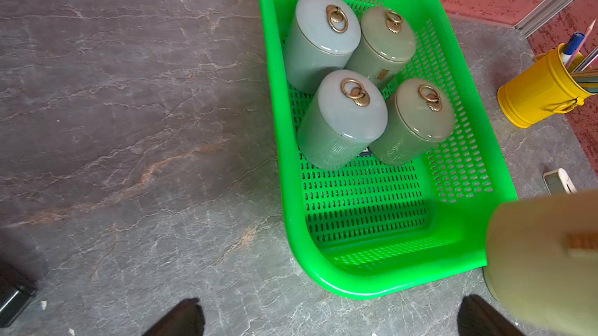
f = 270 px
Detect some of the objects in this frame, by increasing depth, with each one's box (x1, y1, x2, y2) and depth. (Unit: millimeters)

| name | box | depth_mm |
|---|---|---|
| gray canister | [297, 70, 387, 170] | 259 |
| gray canister | [370, 78, 456, 166] | 298 |
| gray canister | [346, 7, 417, 89] | 324 |
| blue pen | [561, 32, 585, 65] | 448 |
| yellow container | [497, 45, 594, 128] | 456 |

